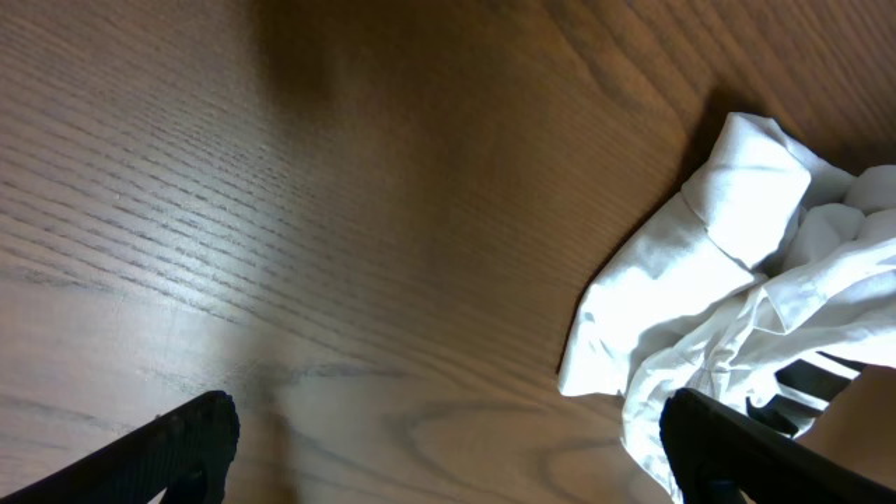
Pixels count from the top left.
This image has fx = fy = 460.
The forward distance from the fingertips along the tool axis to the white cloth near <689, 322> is 174 millimeters.
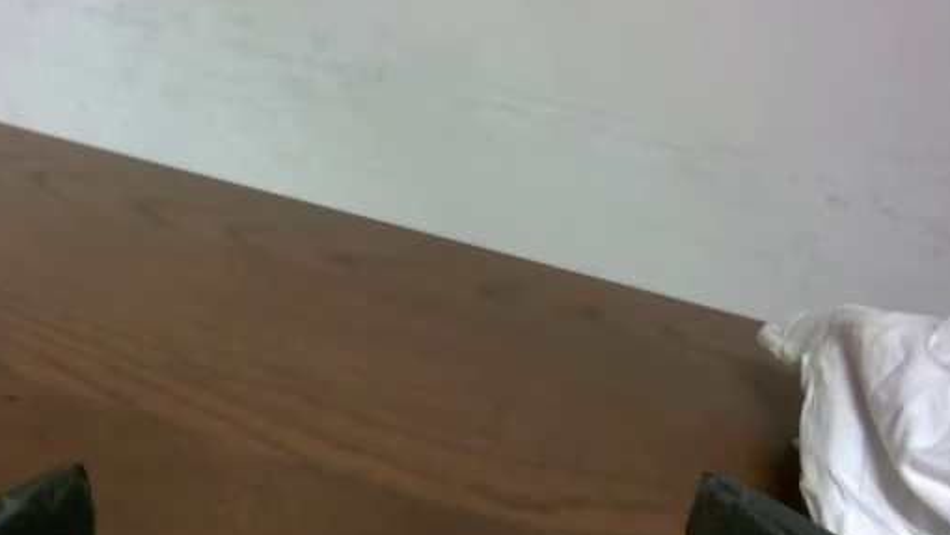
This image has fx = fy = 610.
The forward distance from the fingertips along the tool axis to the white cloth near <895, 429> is 172 millimeters.
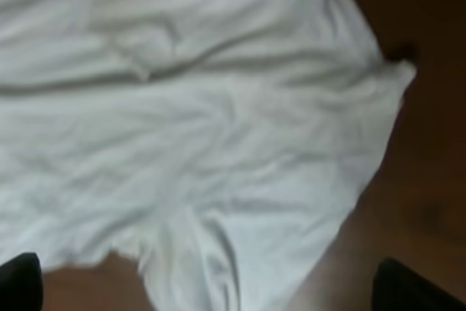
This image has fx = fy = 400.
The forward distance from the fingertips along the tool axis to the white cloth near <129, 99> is 291 millimeters.
